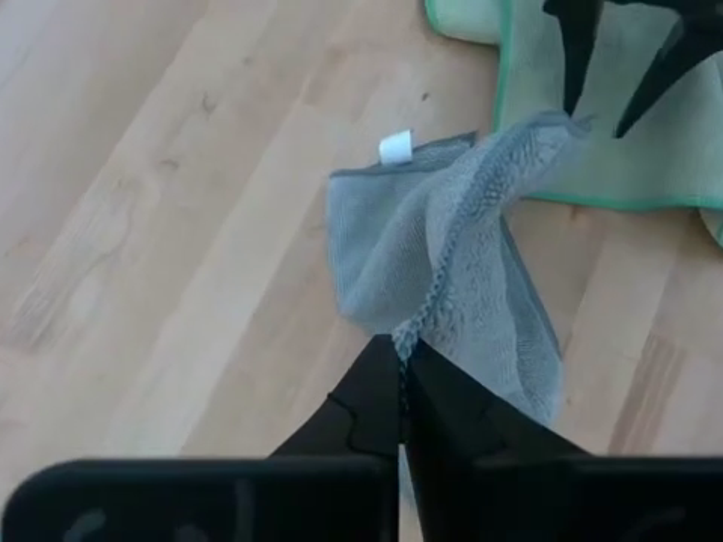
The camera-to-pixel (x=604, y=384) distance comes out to 12.2in.
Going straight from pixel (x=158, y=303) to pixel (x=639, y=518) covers 12.3in.
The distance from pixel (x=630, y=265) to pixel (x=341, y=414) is 12.5in.
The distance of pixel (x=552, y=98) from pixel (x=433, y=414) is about 12.6in.
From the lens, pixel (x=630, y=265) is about 12.9in away.
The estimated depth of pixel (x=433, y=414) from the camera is 2.9in.
